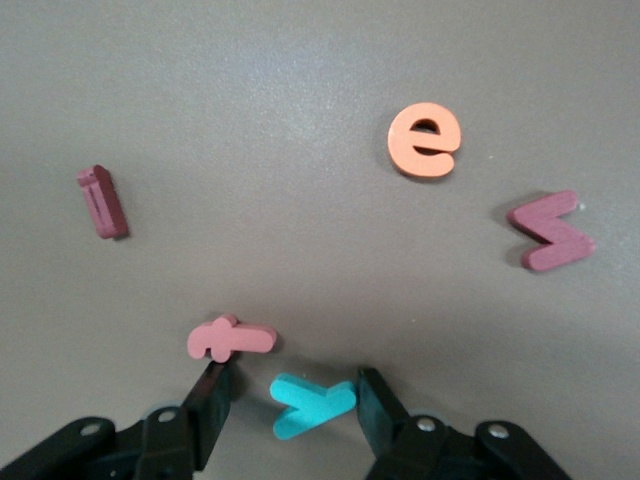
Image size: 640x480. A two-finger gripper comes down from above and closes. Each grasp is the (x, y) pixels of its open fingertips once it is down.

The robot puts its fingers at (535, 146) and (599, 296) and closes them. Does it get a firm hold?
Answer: Yes

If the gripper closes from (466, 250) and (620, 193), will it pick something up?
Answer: Yes

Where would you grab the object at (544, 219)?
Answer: [[524, 178], [565, 283]]

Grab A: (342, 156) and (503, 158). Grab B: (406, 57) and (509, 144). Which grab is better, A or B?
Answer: A

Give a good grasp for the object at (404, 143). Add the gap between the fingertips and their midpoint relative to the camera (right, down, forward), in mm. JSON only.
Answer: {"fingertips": [[370, 104], [476, 185]], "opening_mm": 49, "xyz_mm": [37, -36, 142]}

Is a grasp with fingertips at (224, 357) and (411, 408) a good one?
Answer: No

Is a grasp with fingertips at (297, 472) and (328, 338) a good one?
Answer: Yes

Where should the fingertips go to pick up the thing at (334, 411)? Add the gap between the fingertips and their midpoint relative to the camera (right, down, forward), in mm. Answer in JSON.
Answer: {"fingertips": [[248, 422], [386, 384]], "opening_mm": 58, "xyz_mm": [-2, 64, 152]}

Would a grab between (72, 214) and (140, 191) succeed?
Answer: Yes

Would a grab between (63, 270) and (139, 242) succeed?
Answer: No

